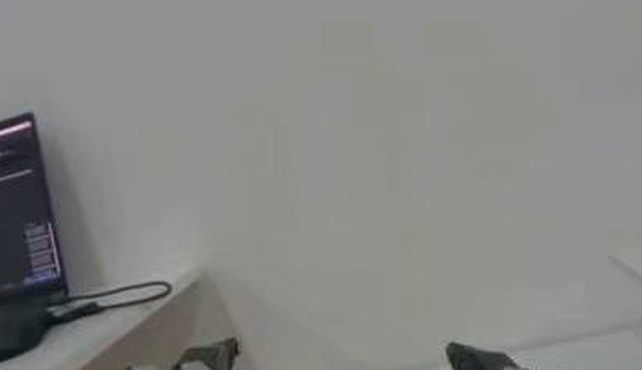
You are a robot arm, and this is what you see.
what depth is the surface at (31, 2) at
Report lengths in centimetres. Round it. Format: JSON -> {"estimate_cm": 73}
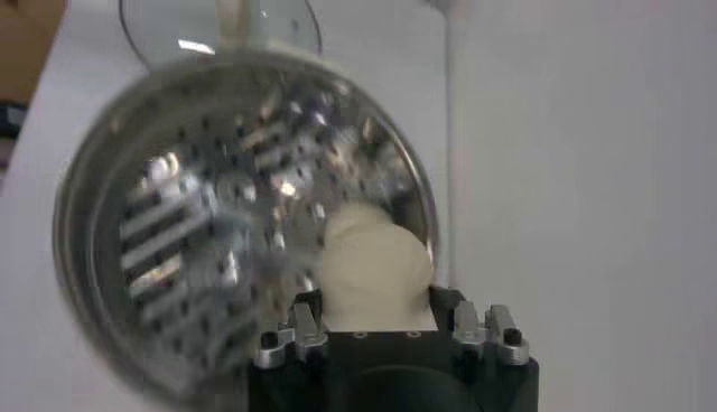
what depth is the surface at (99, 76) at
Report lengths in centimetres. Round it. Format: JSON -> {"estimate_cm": 47}
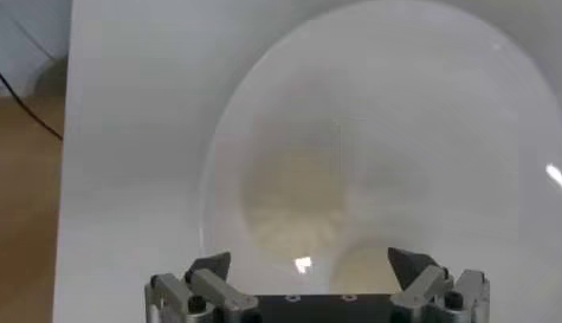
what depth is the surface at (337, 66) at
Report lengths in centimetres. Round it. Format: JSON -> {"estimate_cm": 29}
